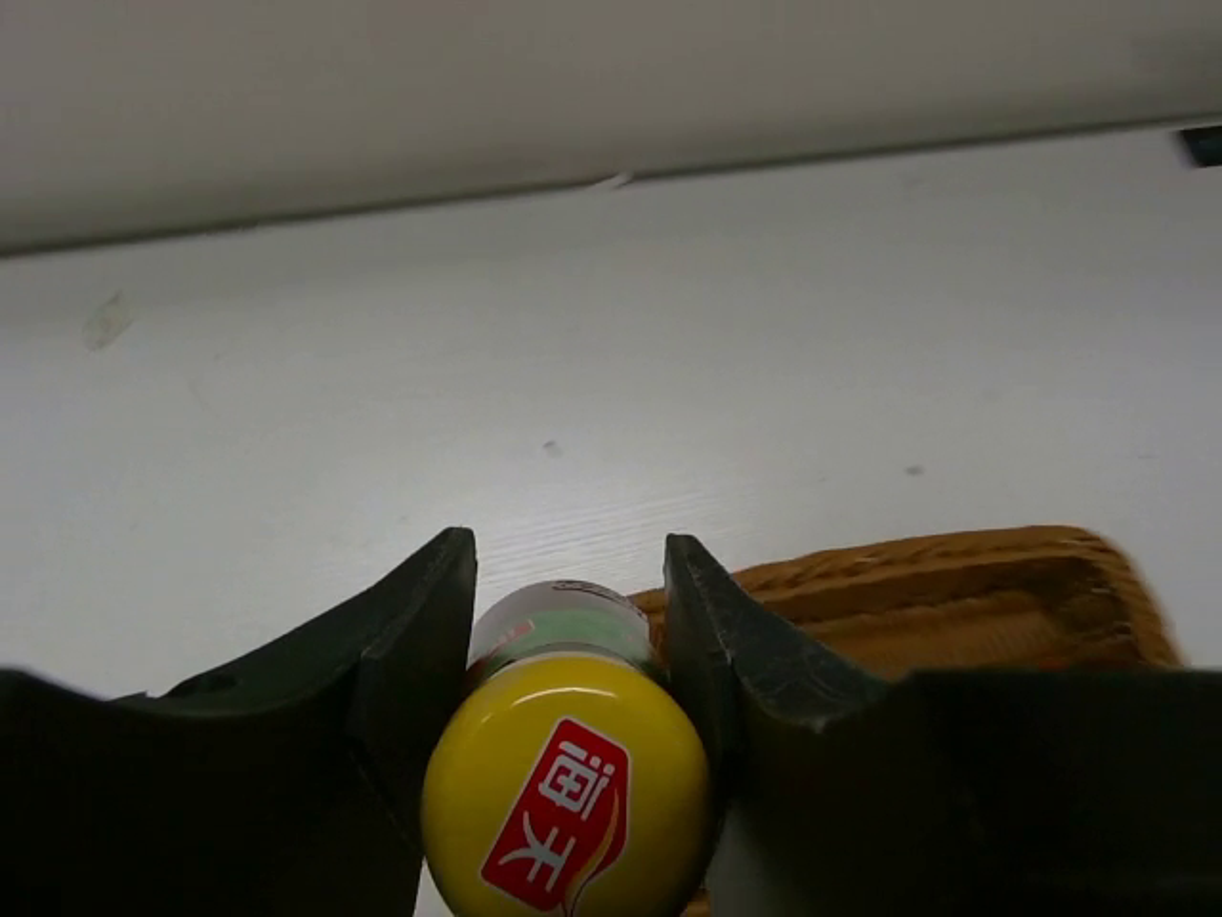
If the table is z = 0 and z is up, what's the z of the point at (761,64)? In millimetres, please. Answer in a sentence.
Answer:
Its height is 72 mm.
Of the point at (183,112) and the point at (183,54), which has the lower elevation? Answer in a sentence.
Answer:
The point at (183,112) is lower.
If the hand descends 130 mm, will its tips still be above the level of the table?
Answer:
yes
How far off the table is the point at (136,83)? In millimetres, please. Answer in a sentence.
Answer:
Its height is 97 mm.
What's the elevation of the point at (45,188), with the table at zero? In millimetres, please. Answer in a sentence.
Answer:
Its height is 36 mm.
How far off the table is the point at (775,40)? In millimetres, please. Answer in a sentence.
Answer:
Its height is 86 mm.
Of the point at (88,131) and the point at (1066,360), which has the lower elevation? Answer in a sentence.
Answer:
The point at (1066,360) is lower.
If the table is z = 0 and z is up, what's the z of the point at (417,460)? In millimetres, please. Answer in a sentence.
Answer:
Its height is 0 mm.
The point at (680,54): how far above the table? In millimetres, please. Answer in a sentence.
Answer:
It's 83 mm up.
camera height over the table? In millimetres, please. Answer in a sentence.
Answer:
The camera is at 389 mm.
